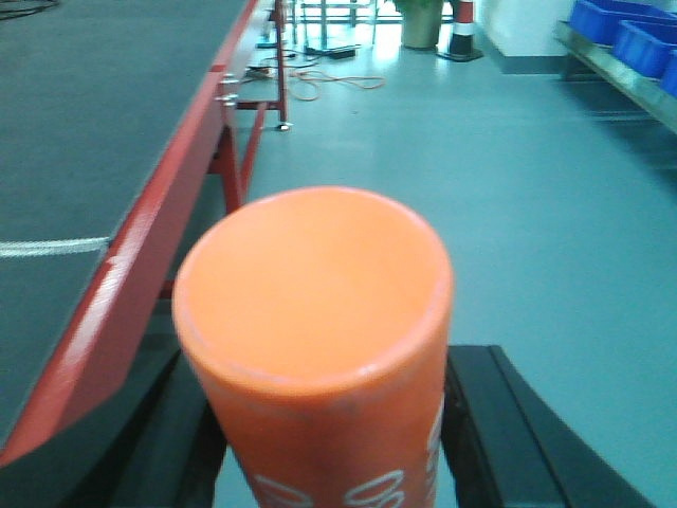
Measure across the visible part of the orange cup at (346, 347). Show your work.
Physical span ≈ 4.0 cm
Opposite edges: (183, 347), (445, 347)
Span in the image = 445 - 183 = 262 px
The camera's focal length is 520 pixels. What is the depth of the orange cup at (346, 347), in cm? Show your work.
Depth = focal length × physical span / span in the image = 520 × 4.0 / 262 = 7.9 cm
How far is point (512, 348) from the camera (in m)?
1.743
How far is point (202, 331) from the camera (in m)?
0.080
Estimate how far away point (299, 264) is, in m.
0.090
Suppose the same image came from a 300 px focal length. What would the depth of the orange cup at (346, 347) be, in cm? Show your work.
Depth = focal length × physical span / span in the image = 300 × 4.0 / 262 = 4.6 cm
